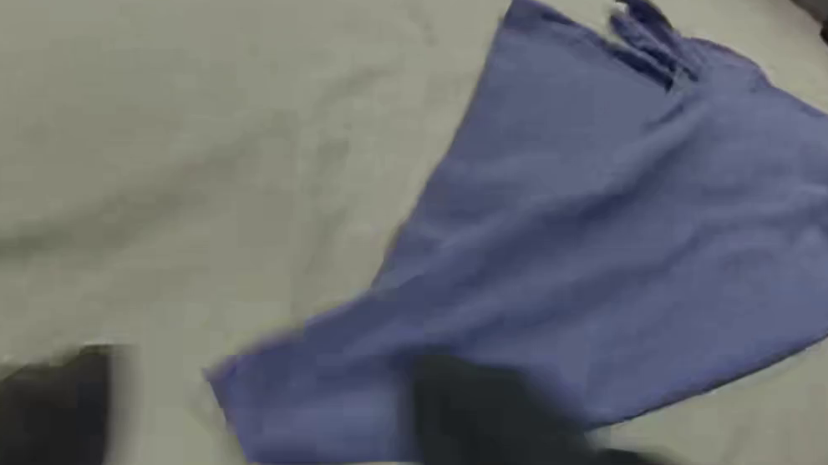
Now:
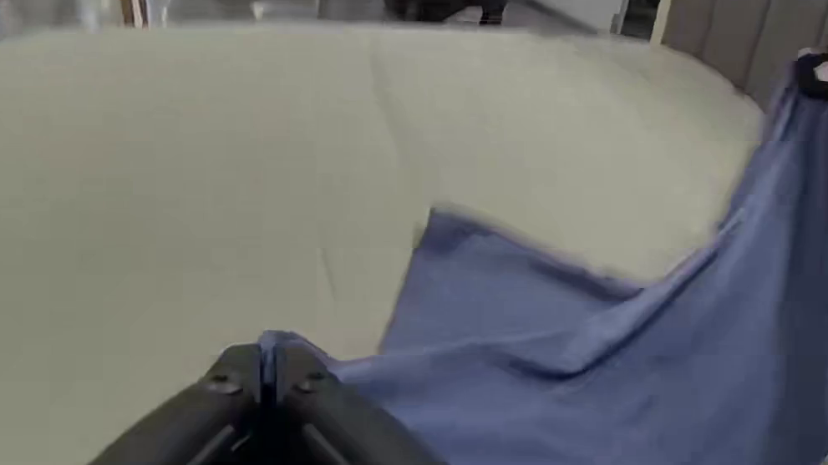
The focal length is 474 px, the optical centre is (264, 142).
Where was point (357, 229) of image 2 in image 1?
[444, 13]
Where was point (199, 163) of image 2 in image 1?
out of view
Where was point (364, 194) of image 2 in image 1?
out of view
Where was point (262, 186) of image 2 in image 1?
out of view
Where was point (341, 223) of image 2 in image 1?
[429, 8]
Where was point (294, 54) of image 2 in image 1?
out of view
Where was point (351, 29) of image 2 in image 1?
out of view
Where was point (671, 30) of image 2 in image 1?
out of view
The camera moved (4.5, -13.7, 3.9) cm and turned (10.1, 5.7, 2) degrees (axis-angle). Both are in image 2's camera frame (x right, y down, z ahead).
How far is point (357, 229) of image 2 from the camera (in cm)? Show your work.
In image 1: (444, 13)
Lens distortion: too large to triangulate
Estimated depth ≈ 44.1 cm
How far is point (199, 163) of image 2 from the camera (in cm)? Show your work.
In image 1: out of view, so can't triangulate
Estimated depth ≈ 53.3 cm
